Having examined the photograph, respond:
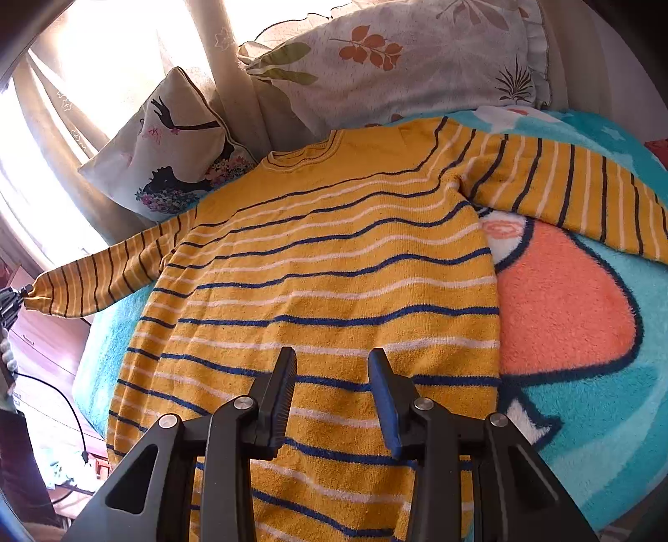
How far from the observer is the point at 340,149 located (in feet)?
1.04

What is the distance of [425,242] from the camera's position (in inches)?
6.72

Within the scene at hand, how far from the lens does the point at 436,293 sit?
14.4cm

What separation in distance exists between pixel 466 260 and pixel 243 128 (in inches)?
18.39

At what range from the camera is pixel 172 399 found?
171 millimetres

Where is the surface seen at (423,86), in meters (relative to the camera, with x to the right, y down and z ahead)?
(0.137, -0.295, 0.271)

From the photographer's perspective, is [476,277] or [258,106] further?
[258,106]

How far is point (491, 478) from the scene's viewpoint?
45 mm

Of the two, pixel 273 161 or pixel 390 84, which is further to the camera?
pixel 273 161

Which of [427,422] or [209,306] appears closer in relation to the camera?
[427,422]

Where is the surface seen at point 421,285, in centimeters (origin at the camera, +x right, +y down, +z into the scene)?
(5.6, -0.1, 14.9)

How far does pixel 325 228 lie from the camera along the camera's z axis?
22.7 cm

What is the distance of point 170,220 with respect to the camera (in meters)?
0.39

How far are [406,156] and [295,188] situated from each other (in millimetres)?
137

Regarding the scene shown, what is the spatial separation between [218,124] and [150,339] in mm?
368

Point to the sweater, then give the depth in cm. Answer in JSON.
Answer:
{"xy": [334, 259], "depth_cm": 20.0}

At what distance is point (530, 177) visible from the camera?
16.4cm

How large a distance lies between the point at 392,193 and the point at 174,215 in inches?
20.64
